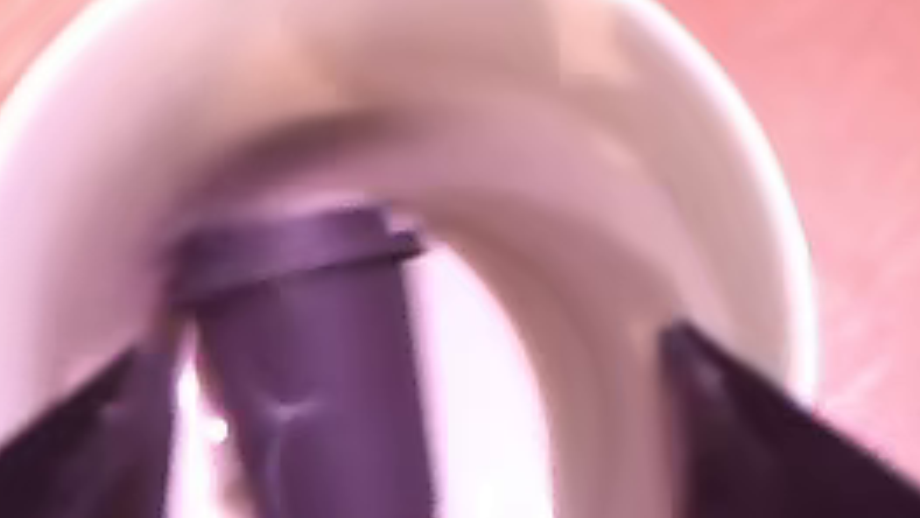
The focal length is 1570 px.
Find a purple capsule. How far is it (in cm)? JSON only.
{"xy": [309, 379], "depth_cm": 20.2}
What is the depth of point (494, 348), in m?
0.220
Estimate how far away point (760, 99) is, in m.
0.241
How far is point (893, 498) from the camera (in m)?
0.094
